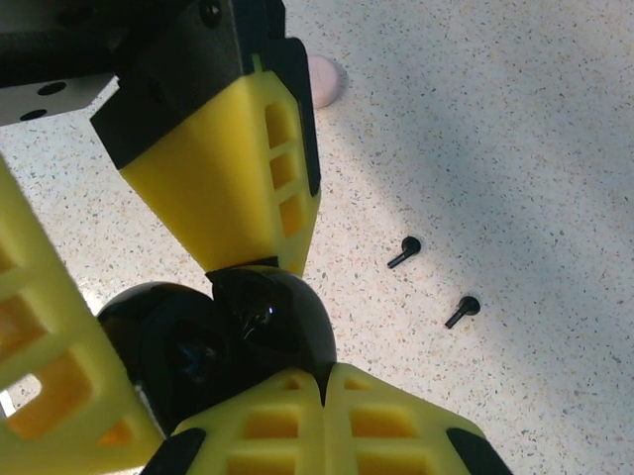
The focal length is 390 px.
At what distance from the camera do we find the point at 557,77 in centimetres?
36.3

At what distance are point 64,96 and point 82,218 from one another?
26.5 centimetres

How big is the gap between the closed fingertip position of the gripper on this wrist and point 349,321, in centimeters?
22.1

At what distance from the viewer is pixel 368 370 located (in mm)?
303

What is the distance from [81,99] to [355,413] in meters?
0.10

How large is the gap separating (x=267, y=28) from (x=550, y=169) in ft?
1.10

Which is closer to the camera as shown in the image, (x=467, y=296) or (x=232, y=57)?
(x=232, y=57)

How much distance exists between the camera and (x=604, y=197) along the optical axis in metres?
0.34

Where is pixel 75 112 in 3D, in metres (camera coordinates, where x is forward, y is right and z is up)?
(0.346, -0.219, 0.117)

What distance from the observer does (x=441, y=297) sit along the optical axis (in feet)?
1.04

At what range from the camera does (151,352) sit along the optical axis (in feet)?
0.23

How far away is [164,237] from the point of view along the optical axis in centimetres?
32.2

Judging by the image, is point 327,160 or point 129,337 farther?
point 327,160

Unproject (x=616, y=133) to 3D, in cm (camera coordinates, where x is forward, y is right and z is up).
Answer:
(35.2, 27.3, 9.9)

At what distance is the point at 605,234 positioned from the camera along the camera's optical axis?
330 mm

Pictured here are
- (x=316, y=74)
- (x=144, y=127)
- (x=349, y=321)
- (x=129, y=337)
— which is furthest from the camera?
(x=316, y=74)

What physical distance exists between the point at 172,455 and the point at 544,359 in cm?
32.7

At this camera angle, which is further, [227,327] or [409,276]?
[409,276]

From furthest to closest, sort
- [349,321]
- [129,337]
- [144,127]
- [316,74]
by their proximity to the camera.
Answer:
[316,74], [349,321], [144,127], [129,337]

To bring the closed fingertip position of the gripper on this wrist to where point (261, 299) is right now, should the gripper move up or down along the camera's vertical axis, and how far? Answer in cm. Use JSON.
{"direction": "up", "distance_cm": 2.2}

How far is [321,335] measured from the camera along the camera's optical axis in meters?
0.09

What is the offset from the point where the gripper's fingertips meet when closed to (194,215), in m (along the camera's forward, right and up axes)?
(0.008, -0.034, 0.041)

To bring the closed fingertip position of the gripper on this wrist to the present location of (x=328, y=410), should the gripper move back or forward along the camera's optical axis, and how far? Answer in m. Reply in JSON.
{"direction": "back", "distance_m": 0.024}

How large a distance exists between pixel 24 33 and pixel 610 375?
0.40 m

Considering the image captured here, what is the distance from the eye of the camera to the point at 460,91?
0.36 m

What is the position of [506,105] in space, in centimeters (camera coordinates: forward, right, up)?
(35.6, 17.4, 12.6)

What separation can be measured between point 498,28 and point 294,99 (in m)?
0.37
